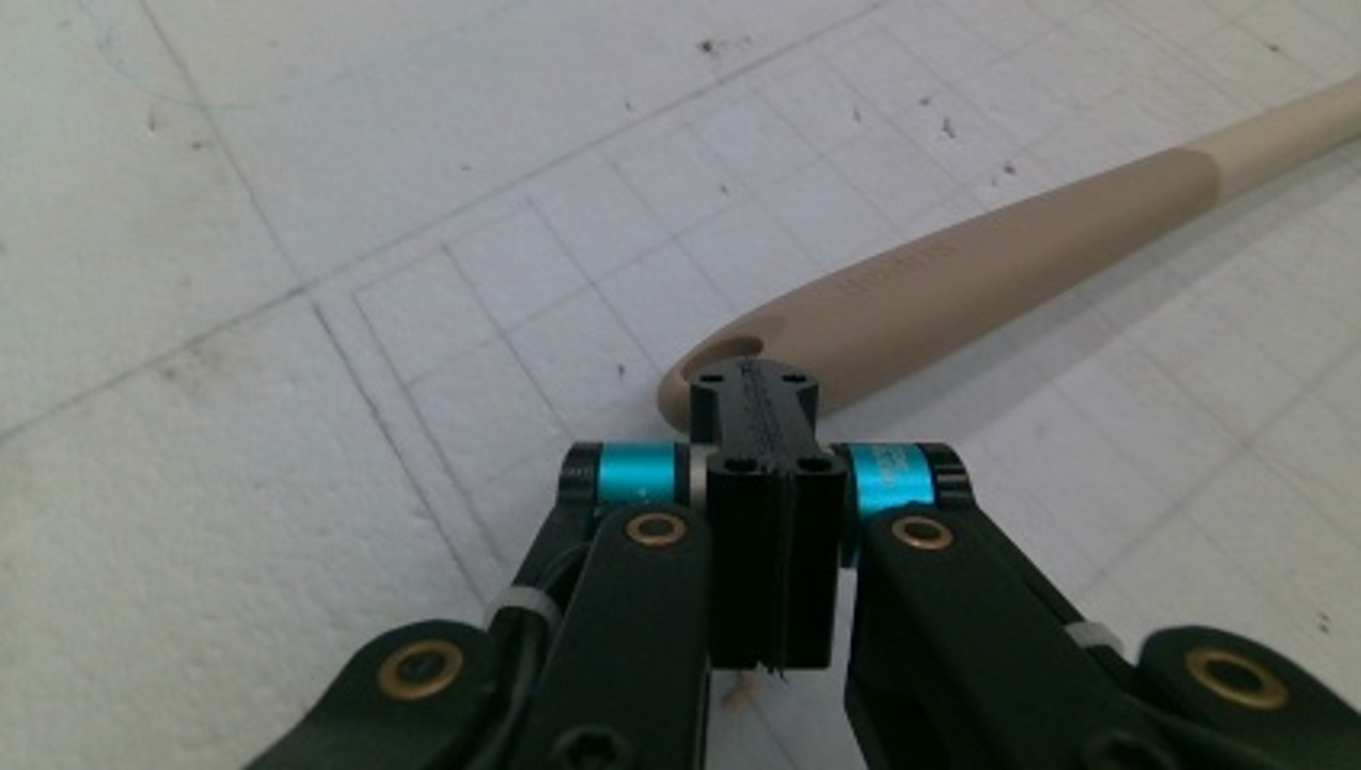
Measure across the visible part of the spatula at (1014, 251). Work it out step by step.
True size ≈ 1.9 cm
Edge pixels: (994, 211), (1040, 303)
Apparent size = √((1040 - 994)² + (303 - 211)²) = 103 px
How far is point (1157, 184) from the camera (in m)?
0.139
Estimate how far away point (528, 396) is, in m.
0.127
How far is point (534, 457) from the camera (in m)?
0.122
